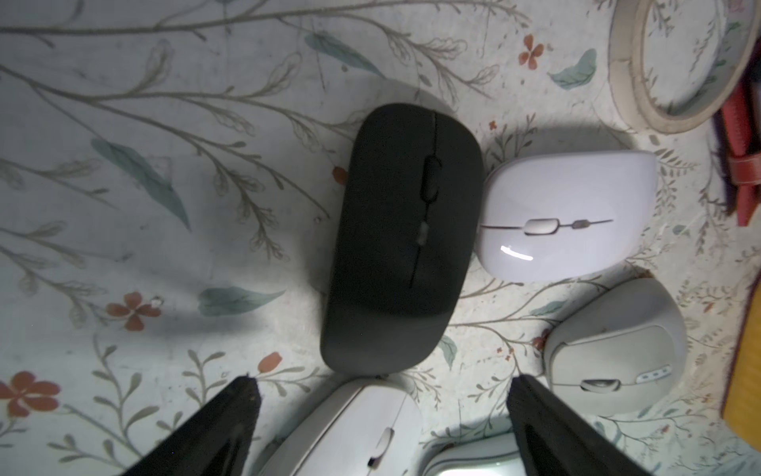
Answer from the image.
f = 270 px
[request] If this photo were mirrored side-to-side, on which side of centre would the white mouse seen at (563, 218) be: left or right?
[reply] Left
[request] Which side of the white mouse seen at (563, 218), right or left as the camera sees it, would you poke so that it slides closer to the black mouse seen at (406, 238)?
[reply] Right
[request] If you rotated the image a half turn, which side of the grey mouse seen at (613, 346) would the black mouse seen at (406, 238) be on, left or right?
[reply] Right
